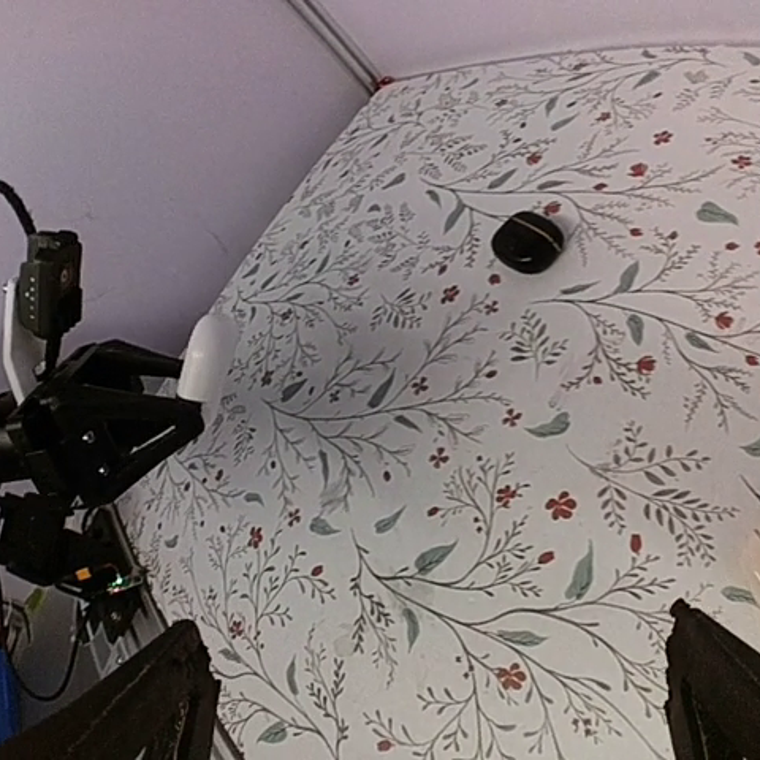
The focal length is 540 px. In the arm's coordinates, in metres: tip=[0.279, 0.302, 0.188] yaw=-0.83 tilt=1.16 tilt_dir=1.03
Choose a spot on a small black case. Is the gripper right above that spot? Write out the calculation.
Small black case: pixel (529, 241)
Spot straight below the gripper: (645, 672)
Error right in the picture ≈ -0.013 m
Error up in the picture ≈ 0.276 m
Picture right, in the arm's axes = (cos(yaw), sin(yaw)) = (cos(-0.83), sin(-0.83)) = (0.675, -0.738)
Picture up, in the arm's axes = (-sin(yaw), cos(yaw)) = (0.738, 0.675)
Move = error right · picture right + error up · picture up = -0.013 · (0.675, -0.738) + 0.276 · (0.738, 0.675) = (0.195, 0.196) m
New position = tip + move = (0.279, 0.302) + (0.195, 0.196) = (0.474, 0.498) m
Length of the move = √(0.195² + 0.196²) = 0.276 m
Lined up (within 0.02 m)? 0.276 ≥ 0.02, so no
